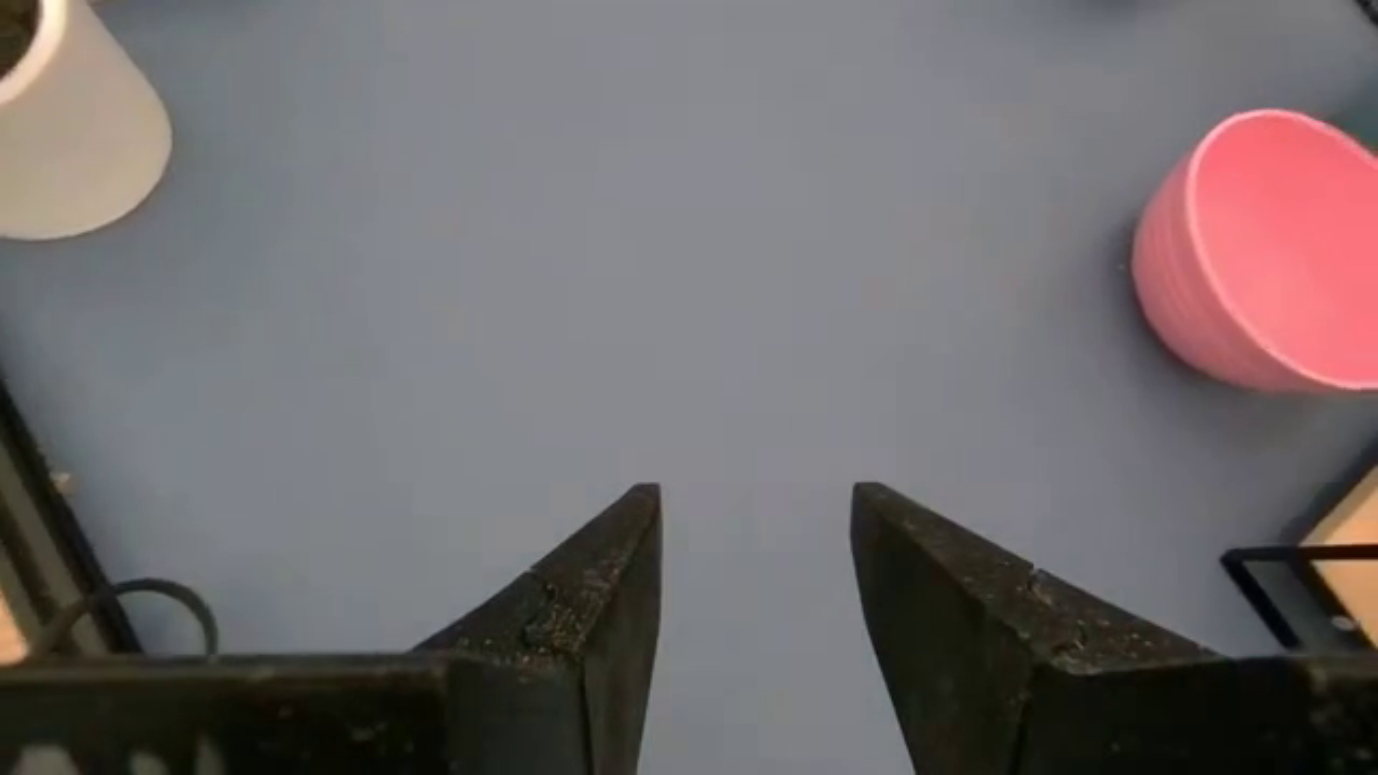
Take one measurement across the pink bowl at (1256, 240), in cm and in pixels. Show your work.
Actual span ≈ 14.8 cm
Edges: (1255, 113), (1255, 386)
Apparent span = 386 - 113 = 273 px
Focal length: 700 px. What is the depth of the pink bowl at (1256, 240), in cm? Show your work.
Distance = focal length * actual span / apparent span = 700 * 14.8 / 273 = 37.9 cm
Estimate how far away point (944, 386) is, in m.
0.364
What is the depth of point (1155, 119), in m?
0.447
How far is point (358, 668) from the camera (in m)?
0.035
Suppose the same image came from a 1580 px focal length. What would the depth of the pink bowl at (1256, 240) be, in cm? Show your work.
Distance = focal length * actual span / apparent span = 1580 * 14.8 / 273 = 85.7 cm
